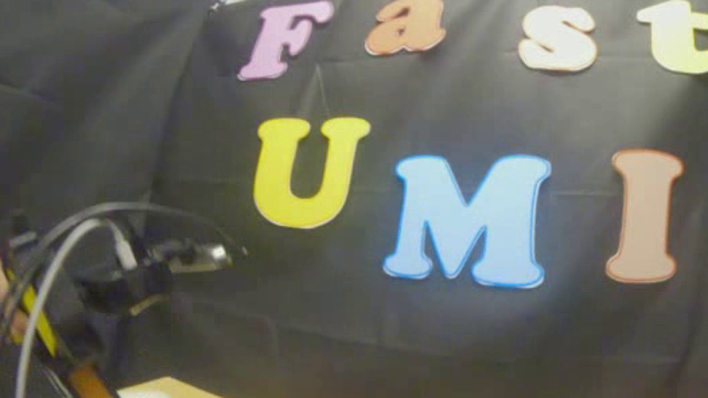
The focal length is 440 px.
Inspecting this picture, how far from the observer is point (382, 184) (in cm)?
93.9

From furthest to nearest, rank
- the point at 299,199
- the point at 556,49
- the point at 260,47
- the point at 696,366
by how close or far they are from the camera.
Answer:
the point at 260,47 > the point at 299,199 > the point at 556,49 > the point at 696,366

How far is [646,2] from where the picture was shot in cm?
74.8

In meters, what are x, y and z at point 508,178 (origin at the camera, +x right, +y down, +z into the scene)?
(0.301, -0.049, 0.804)

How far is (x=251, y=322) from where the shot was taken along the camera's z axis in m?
1.006

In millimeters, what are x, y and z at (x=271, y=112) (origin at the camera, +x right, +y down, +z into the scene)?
(-242, -270, 1174)

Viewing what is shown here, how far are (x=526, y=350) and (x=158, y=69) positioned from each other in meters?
1.468

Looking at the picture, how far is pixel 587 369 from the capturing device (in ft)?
2.081

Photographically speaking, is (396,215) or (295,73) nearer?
(396,215)

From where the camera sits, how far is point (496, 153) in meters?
0.831

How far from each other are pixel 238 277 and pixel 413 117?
613mm

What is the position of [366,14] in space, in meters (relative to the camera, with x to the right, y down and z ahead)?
(-0.001, -0.597, 1.137)

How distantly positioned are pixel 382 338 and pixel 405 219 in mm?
283

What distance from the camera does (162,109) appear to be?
4.403 feet

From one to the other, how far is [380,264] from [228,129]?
26.53 inches

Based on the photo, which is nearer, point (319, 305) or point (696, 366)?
point (696, 366)

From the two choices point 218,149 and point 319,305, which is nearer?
point 319,305

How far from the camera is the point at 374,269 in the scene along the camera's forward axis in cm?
89.2

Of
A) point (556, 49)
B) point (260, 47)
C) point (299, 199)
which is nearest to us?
point (556, 49)

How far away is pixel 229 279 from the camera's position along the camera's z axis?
3.504 feet

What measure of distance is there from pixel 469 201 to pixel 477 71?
0.344 m

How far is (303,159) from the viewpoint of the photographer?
3.512 ft

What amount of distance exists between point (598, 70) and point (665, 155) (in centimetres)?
25.8
